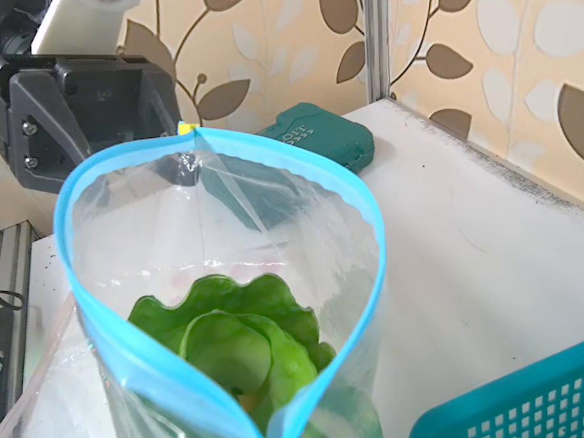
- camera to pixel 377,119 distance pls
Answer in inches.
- 32.7 in
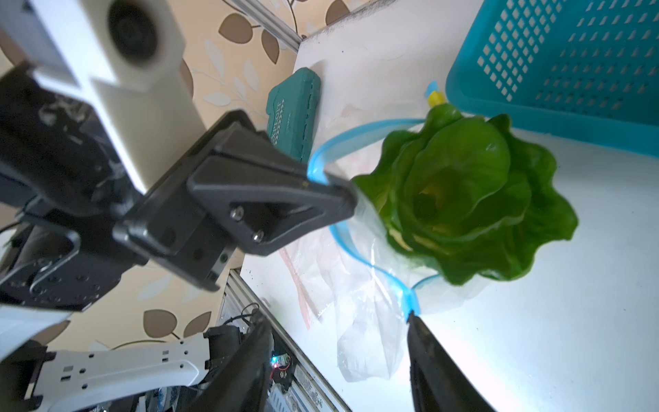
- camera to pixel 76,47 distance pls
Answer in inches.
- 3.3 in
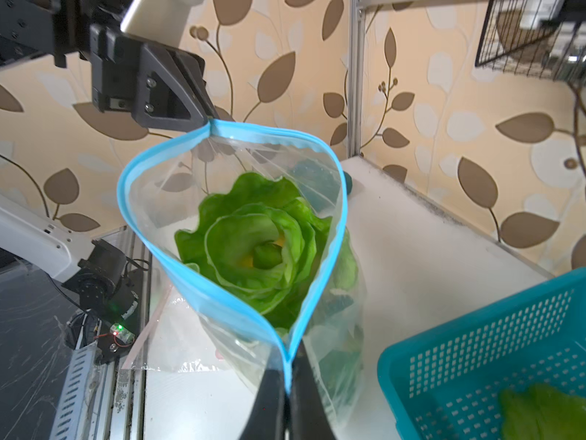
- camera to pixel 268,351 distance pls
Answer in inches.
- 3.1 in
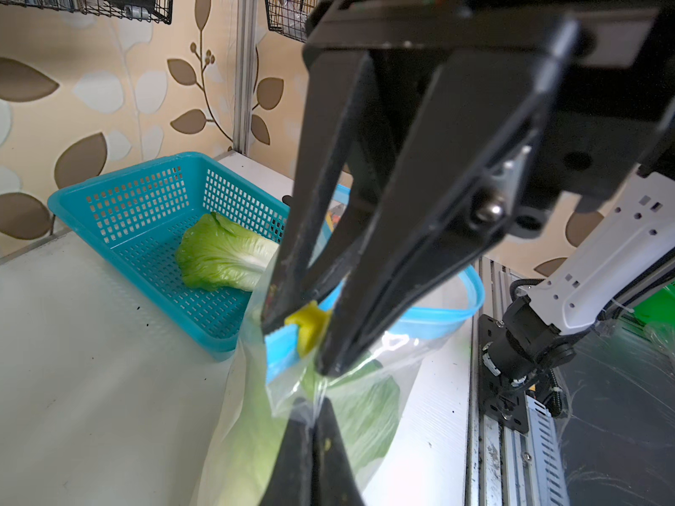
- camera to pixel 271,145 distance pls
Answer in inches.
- 32.8 in
